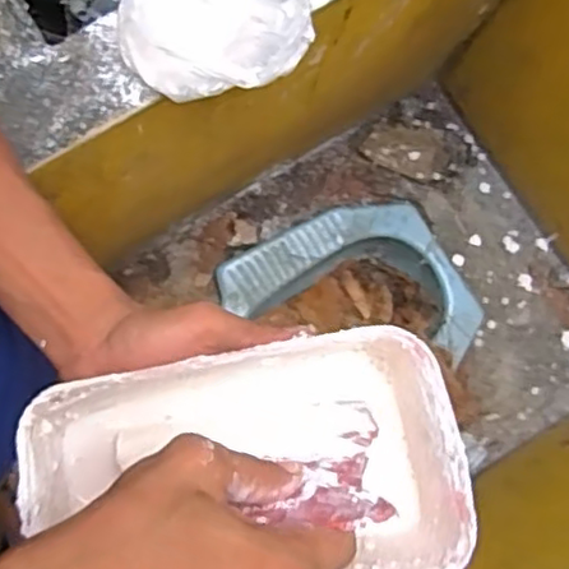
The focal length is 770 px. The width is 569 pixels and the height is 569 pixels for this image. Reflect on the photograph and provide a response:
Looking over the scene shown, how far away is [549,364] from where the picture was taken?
1.415 metres

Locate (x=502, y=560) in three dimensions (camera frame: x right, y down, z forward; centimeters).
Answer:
(26.1, 33.5, 103.4)

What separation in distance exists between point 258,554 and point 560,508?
913mm

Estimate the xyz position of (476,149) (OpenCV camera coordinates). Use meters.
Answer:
(0.341, -0.251, 1.431)

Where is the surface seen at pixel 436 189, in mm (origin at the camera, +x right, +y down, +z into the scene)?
(266, -177, 1414)

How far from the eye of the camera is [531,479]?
1222 mm

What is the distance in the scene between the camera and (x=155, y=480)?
284mm

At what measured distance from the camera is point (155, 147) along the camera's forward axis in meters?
0.780

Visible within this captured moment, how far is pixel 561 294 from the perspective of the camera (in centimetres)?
142.7

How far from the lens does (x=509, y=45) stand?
118.8 cm

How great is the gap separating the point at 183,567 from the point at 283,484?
0.067m

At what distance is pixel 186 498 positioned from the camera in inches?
11.15

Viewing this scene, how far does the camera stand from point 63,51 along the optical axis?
0.652m

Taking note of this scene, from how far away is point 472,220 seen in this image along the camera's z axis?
1424mm
